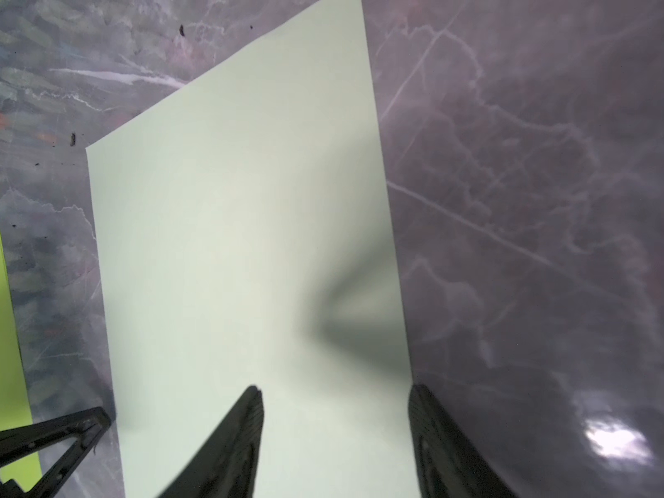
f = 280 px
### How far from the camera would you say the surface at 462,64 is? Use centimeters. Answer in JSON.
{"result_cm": 8.5}

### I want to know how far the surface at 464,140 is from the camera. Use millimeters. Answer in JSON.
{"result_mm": 87}

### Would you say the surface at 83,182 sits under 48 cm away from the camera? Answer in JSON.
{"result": true}

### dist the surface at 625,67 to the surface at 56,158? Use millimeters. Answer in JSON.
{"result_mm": 319}

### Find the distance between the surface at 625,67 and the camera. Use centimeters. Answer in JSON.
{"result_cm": 7.0}

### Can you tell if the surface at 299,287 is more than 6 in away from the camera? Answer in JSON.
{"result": false}

